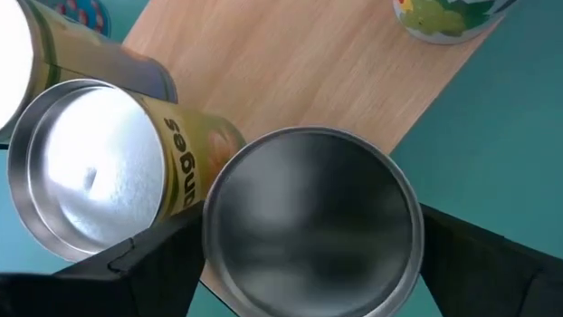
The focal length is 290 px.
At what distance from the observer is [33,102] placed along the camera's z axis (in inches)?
4.23

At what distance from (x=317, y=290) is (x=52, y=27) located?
139 mm

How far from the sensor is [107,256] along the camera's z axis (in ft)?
0.210

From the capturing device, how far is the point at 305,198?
9.2 centimetres

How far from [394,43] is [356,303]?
151 millimetres

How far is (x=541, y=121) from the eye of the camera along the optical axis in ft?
0.657

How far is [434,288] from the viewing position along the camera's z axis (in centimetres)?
8.8

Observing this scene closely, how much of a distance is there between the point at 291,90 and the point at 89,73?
0.111 meters

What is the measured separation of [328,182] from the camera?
9.0cm

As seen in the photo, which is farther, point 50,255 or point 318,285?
point 50,255

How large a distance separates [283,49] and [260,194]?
127 mm

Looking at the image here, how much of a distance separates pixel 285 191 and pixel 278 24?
13.8cm

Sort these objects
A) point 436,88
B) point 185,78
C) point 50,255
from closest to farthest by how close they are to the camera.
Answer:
point 436,88 → point 185,78 → point 50,255

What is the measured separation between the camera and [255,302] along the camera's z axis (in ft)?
0.300

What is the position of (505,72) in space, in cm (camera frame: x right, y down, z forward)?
(15.7, -6.1, 20.4)

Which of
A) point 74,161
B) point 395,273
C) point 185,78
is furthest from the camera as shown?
point 185,78

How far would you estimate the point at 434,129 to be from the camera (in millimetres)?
214

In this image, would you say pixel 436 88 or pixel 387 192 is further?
pixel 436 88

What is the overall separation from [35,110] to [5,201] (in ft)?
0.876

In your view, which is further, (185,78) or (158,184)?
(185,78)

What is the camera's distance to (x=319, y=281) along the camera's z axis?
0.089m

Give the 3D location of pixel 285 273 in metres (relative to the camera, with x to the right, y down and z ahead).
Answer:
(0.001, 0.036, 0.091)

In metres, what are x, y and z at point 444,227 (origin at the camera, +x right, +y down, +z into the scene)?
(0.046, 0.020, 0.082)
